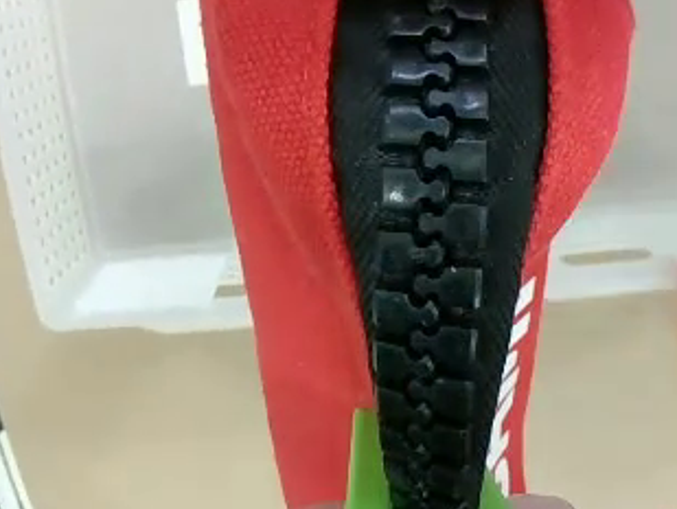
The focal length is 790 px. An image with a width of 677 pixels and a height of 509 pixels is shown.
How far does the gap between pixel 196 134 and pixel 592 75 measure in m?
0.386

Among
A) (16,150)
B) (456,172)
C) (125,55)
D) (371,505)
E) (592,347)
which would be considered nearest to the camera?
(456,172)

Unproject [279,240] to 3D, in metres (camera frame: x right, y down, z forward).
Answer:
(-0.010, -0.002, 0.134)

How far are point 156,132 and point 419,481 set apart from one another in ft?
1.283

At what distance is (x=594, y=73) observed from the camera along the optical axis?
0.097m

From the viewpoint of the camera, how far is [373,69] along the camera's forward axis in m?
0.091

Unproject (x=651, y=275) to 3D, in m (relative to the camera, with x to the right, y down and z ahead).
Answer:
(0.167, 0.012, 0.402)

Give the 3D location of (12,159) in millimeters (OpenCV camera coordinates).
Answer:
(-174, -49, 398)

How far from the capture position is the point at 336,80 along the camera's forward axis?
0.093m

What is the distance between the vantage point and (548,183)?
0.310 feet

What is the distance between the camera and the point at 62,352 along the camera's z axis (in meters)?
0.522

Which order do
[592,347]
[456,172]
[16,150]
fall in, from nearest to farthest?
[456,172], [16,150], [592,347]

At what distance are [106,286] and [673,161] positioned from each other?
0.351 m

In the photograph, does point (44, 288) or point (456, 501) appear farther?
point (44, 288)

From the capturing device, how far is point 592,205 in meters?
0.465

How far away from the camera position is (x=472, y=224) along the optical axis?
3.49 inches

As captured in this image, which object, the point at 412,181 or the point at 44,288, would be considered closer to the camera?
the point at 412,181

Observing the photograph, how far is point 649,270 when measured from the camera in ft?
1.324

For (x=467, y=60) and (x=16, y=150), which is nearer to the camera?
(x=467, y=60)

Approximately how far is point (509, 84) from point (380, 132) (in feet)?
0.053

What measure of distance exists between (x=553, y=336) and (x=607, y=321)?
0.038m

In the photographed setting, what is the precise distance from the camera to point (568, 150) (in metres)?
0.095
